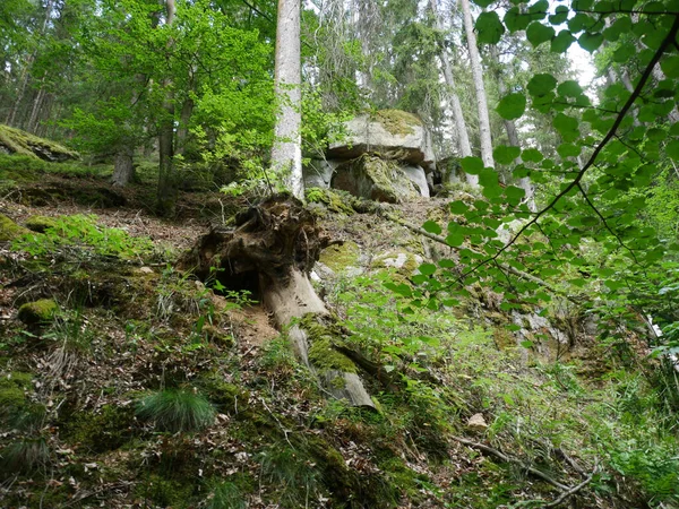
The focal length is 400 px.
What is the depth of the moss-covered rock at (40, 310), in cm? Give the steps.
Edge pixels: (17, 313), (58, 309)
True size ~ 28.9 cm
Apparent size = sqrt((58 - 17)**2 + (313 - 309)**2) = 41 px
Distance from the camera = focal length * true size / apparent size = 400 * 28.9 / 41 = 282.0 cm
